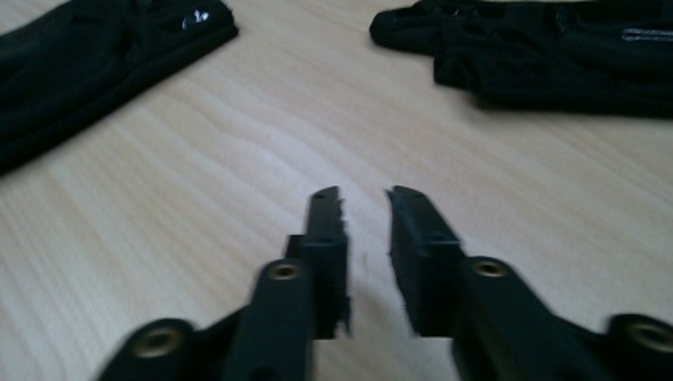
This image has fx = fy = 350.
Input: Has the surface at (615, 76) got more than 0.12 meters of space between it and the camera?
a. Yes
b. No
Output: a. Yes
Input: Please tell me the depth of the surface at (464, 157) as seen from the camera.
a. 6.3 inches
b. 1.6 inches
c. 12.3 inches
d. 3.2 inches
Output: a. 6.3 inches
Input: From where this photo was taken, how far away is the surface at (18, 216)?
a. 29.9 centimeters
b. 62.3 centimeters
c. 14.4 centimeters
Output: c. 14.4 centimeters
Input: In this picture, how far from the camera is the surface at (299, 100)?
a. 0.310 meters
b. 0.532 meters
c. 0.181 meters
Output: c. 0.181 meters
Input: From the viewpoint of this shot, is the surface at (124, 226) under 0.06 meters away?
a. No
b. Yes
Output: a. No
